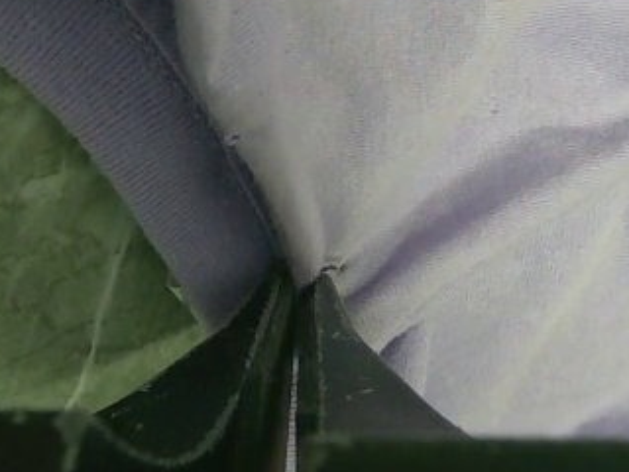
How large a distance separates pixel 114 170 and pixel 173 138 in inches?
0.42

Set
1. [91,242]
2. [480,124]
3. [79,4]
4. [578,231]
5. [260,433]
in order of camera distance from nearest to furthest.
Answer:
[260,433], [79,4], [91,242], [480,124], [578,231]

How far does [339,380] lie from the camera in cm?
9.2

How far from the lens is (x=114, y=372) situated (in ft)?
0.484

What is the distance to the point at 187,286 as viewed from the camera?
0.452 feet

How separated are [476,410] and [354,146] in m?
0.097

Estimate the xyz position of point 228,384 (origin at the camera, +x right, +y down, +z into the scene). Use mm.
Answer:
(-10, 17, 91)

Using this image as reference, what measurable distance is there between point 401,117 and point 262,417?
72mm

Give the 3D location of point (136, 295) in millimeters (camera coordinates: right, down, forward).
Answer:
(-32, 11, 141)

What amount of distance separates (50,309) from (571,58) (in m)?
0.113

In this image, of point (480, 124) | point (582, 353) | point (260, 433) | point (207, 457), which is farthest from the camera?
point (582, 353)

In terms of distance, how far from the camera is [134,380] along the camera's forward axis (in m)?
0.151

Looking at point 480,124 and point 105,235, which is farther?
point 480,124

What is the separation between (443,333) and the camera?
0.182m

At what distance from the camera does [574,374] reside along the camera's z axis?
0.221 m

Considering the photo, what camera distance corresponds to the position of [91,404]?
0.149 metres

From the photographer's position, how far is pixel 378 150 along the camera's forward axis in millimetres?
141

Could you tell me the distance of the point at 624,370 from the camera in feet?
0.763

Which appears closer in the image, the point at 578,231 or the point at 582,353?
the point at 578,231

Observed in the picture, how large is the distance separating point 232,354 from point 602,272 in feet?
0.435

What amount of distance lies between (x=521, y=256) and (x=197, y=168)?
3.44 inches

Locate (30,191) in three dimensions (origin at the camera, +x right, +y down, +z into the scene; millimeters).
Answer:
(-44, -7, 121)

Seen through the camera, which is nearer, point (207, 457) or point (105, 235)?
point (207, 457)
